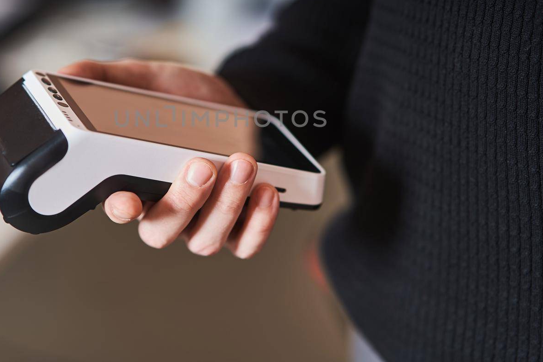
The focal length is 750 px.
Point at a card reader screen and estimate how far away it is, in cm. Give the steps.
Position in the image: (179, 123)
Edges: (49, 77), (318, 171)
Apparent size = √((318 − 49)² + (171 − 77)²) = 285 px
True size ≈ 14.0 cm
Depth = focal length × true size ÷ apparent size = 750 × 14.0 ÷ 285 = 36.8 cm
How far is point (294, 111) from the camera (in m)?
0.45
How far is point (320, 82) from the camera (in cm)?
45.5
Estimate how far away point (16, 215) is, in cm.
30.9
